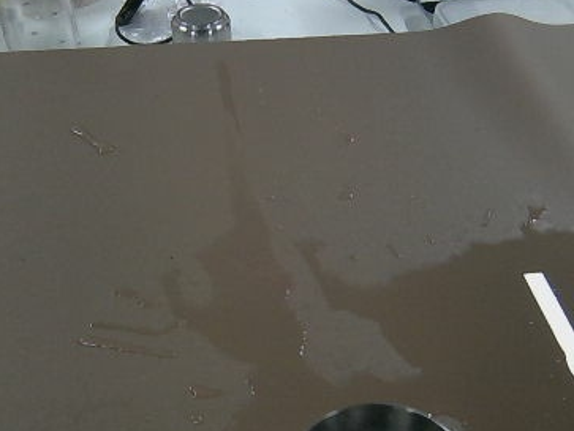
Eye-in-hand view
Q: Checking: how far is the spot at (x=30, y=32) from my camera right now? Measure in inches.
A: 23.6 inches
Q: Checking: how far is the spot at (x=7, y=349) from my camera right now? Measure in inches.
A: 13.6 inches
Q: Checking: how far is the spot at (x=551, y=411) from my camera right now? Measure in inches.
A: 12.5 inches
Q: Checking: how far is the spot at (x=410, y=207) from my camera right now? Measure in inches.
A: 16.6 inches
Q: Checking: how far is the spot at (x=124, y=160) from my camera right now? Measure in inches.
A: 17.9 inches
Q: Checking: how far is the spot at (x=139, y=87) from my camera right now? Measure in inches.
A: 20.5 inches
